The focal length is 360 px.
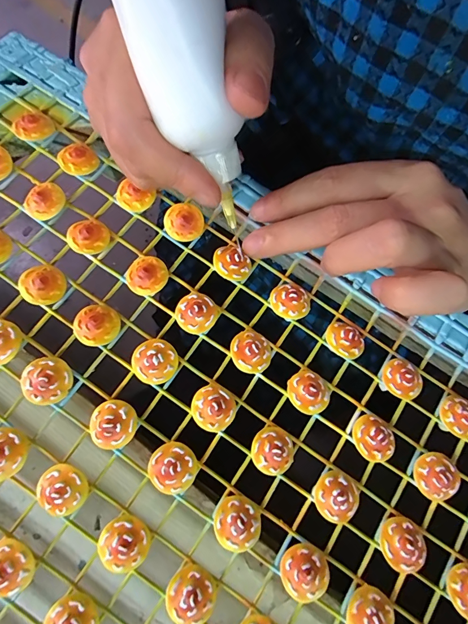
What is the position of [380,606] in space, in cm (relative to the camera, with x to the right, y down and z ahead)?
(5.8, 11.7, 14.2)

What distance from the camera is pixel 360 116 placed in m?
0.196

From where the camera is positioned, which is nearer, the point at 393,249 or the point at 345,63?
the point at 393,249

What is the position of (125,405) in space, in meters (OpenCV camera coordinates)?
(-0.047, 0.041, 0.156)

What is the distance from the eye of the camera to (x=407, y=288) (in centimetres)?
13.7

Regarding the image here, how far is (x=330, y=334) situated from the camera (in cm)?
17.3

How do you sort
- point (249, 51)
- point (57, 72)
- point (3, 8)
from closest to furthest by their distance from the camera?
point (249, 51) < point (57, 72) < point (3, 8)

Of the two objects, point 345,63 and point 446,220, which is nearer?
point 446,220

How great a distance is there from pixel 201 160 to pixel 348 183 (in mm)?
66

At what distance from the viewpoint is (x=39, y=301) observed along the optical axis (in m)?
0.165

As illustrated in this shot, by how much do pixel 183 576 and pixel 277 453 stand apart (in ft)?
0.196

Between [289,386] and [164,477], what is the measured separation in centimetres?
6.7

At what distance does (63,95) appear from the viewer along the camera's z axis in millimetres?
203

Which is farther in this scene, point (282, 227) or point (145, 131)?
point (282, 227)

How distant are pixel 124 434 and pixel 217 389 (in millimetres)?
44

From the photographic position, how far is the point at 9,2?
135.2cm

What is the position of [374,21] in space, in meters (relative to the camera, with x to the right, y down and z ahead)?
(0.062, -0.129, 0.158)

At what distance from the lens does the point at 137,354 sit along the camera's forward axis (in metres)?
0.162

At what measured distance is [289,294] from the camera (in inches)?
6.82

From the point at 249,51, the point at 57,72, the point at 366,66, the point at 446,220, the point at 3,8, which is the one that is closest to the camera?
the point at 249,51

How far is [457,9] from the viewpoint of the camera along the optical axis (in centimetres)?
14.2

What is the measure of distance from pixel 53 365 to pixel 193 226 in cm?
9.2

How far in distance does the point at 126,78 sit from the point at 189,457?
5.82 inches
